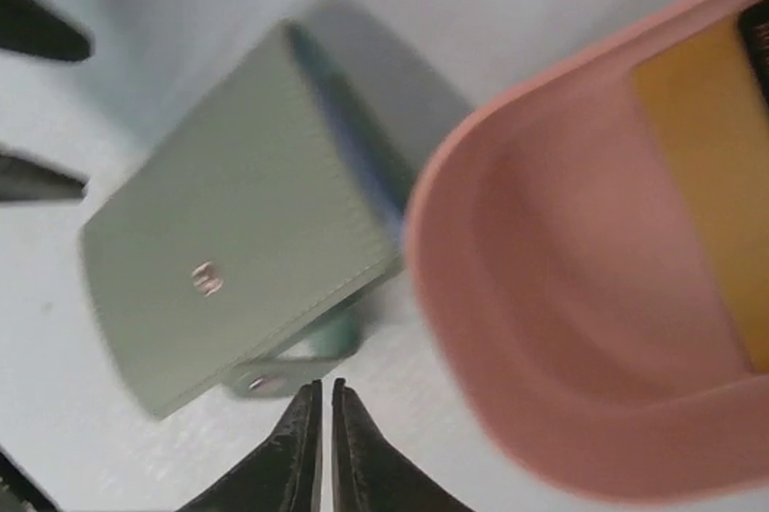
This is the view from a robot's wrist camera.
Question: If you use the salmon-pink oval tray at (569, 296) as a reference, is the wallet on the left or the right in the photo?
Answer: left

Question: Is the width of the wallet greater than 74 millimeters?
Answer: yes

